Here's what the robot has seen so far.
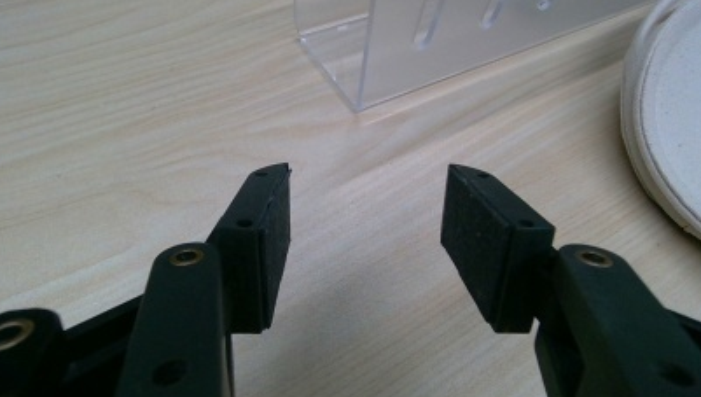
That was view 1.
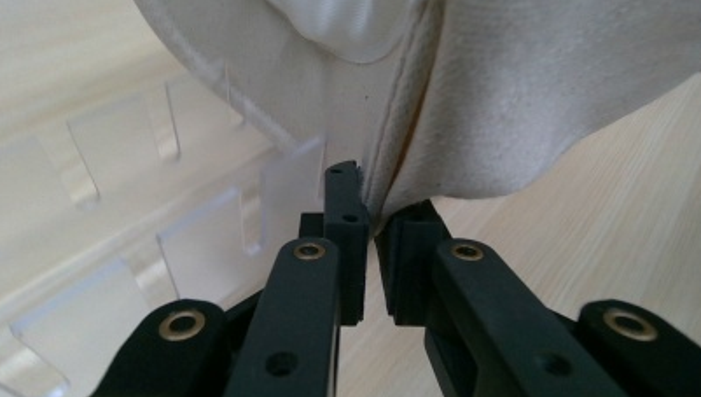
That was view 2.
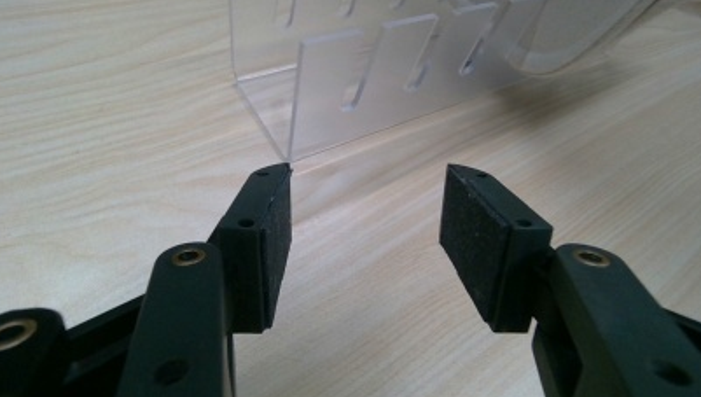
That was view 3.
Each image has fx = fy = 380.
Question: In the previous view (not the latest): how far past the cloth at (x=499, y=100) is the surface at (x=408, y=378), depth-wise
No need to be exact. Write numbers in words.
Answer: Eight centimetres

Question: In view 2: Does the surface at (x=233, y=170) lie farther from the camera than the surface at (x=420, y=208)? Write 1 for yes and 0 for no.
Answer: 1

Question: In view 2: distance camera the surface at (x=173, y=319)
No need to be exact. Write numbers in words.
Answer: Six centimetres

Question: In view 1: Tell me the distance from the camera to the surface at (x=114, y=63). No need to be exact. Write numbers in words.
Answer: Nineteen centimetres

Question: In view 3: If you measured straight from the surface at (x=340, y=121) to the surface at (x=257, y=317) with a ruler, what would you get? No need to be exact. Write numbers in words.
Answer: Twelve centimetres

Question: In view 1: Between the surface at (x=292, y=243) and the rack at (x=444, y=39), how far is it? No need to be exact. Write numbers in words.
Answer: Eleven centimetres

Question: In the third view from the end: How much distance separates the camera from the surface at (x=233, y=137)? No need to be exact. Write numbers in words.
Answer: Seventeen centimetres

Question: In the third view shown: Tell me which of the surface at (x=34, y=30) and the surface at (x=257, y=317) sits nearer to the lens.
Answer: The surface at (x=257, y=317)

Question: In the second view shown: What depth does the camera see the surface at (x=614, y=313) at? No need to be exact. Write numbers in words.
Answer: Six centimetres

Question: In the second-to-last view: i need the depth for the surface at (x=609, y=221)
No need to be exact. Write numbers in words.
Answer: Twenty-three centimetres

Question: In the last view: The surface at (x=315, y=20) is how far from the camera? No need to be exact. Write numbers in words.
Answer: Twenty-two centimetres

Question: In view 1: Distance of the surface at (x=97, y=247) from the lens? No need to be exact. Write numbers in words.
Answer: Thirteen centimetres

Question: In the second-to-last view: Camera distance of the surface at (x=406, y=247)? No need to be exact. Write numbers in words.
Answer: Nine centimetres

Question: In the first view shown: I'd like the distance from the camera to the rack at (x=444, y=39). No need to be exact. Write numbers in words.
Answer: Seventeen centimetres

